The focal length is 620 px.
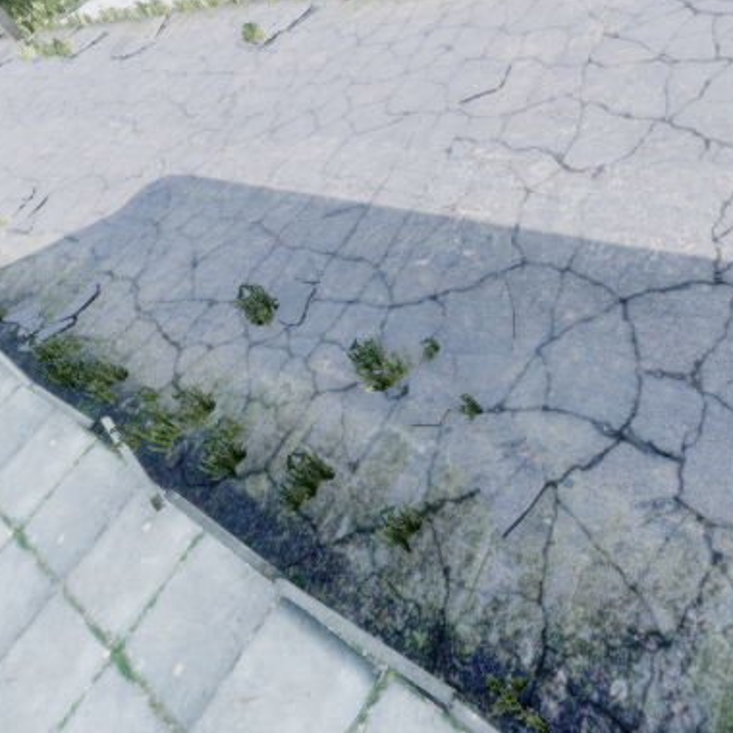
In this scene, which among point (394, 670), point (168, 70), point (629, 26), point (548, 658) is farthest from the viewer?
point (168, 70)

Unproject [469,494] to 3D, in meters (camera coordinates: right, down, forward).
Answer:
(0.73, 0.84, 4.32)

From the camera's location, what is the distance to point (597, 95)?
5938mm

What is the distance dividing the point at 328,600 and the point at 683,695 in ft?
7.26

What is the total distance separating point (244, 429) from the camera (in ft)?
18.7

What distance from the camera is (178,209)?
29.0 feet

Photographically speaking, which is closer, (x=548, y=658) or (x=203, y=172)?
(x=548, y=658)

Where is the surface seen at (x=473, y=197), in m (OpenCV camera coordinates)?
(1.10, -1.72, 5.98)

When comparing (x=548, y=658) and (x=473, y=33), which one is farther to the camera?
(x=473, y=33)

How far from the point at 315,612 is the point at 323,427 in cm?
146

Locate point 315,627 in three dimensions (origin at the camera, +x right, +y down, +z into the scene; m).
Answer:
(-0.29, 1.64, 4.40)

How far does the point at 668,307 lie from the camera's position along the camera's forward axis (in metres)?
4.27

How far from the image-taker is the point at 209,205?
849cm

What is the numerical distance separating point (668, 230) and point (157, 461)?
16.1 ft

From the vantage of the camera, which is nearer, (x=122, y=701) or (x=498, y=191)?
(x=122, y=701)

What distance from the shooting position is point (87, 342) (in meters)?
7.86

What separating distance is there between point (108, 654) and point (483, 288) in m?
3.89

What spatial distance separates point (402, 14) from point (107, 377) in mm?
7023

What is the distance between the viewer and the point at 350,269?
6290 mm

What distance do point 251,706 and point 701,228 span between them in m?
4.55

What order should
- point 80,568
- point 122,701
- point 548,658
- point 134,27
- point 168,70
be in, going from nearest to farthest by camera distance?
point 548,658, point 122,701, point 80,568, point 168,70, point 134,27

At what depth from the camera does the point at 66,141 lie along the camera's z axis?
42.4 ft

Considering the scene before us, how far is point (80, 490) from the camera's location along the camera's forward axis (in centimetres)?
636
